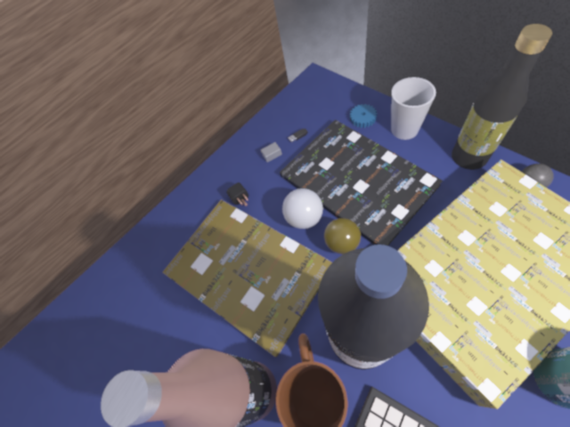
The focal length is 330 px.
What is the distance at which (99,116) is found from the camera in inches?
22.43

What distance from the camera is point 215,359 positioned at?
0.296 metres

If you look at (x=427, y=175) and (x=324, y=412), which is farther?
(x=427, y=175)

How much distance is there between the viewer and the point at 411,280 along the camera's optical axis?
0.776 feet

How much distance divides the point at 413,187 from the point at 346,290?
1.230 ft

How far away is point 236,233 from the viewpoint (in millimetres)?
566

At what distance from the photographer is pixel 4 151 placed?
49.4 centimetres

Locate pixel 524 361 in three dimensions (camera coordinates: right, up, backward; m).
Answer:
(0.276, -0.171, -0.376)

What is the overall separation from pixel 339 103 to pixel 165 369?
585 mm

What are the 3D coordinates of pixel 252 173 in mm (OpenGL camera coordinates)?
(-63, 79, -636)

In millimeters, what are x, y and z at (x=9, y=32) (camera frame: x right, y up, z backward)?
(-360, 236, -425)

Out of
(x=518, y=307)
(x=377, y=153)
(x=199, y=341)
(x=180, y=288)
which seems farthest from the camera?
(x=377, y=153)

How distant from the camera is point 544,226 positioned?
443 mm

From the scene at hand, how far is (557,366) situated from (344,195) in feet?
1.145

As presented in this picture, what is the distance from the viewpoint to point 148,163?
0.702 meters

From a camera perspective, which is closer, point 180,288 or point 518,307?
point 518,307

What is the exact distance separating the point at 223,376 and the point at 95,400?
13.19 inches

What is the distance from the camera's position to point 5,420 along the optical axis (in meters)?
0.494

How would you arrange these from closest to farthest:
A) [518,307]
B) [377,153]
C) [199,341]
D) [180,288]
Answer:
[518,307] < [199,341] < [180,288] < [377,153]

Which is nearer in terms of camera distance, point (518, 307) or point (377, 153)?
point (518, 307)

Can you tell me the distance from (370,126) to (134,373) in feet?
1.900

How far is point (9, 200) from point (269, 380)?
507mm

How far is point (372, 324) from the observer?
226 millimetres
